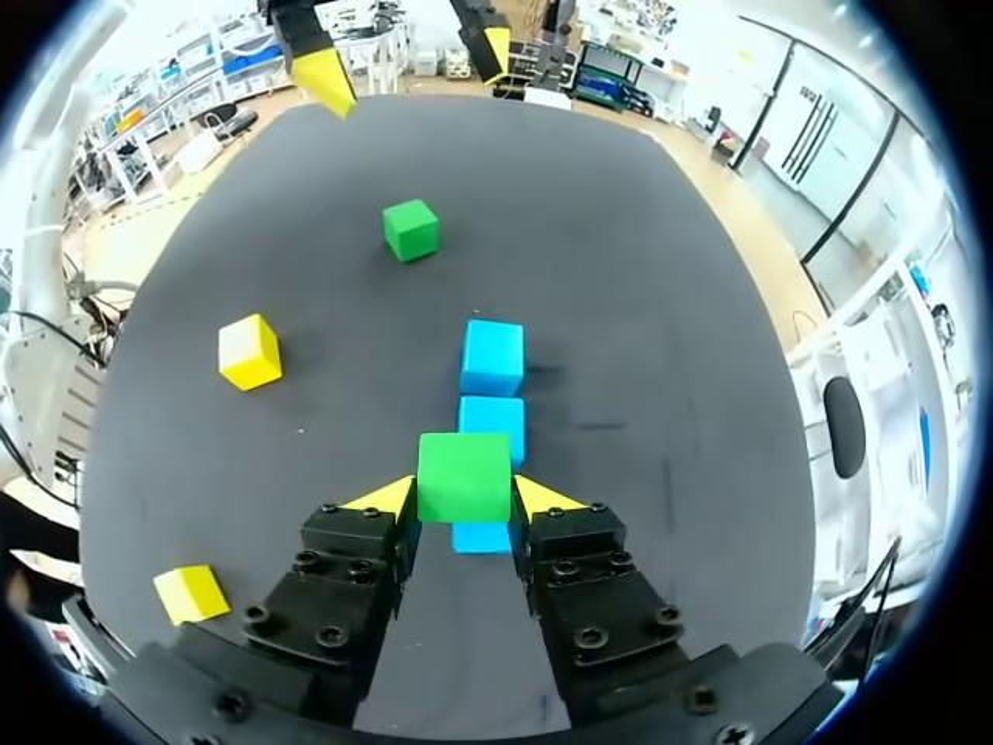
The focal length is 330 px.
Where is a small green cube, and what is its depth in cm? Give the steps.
Location: (463, 475)
Edges: (416, 478), (511, 478)
Size in the image = 511 - 416 = 95 px
Physical size ~ 2.9 cm
Distance from the camera = focal length * physical size / size in the image = 330 * 2.9 / 95 = 10.1 cm
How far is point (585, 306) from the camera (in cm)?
22.1
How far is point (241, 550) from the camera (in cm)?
12.5
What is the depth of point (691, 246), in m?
0.28
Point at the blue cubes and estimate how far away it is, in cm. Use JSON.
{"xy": [491, 356], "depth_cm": 16.3}
